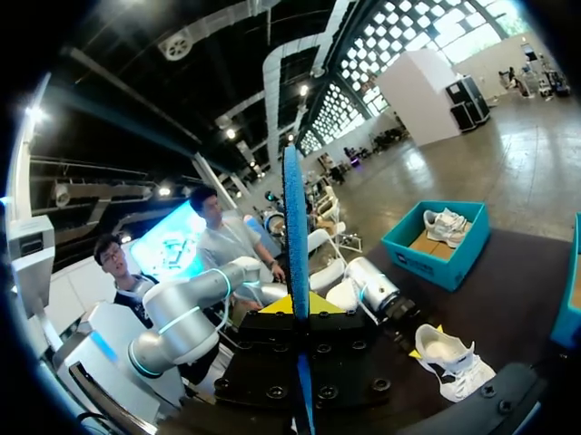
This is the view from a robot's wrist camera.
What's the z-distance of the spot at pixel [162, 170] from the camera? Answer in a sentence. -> The camera is separated from the spot at pixel [162, 170] by 16.4 feet.
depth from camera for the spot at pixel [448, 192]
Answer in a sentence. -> Measured from the camera, the spot at pixel [448, 192] is 7.3 feet away.
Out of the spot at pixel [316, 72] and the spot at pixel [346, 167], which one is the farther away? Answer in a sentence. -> Measured from the camera, the farther of the spot at pixel [316, 72] and the spot at pixel [346, 167] is the spot at pixel [346, 167].
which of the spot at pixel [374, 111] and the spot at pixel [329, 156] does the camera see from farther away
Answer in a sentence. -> Given the spot at pixel [374, 111] and the spot at pixel [329, 156], the farther one from the lens is the spot at pixel [329, 156].
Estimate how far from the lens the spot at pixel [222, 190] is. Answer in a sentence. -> In this image, the depth of the spot at pixel [222, 190] is roughly 21.2 feet.
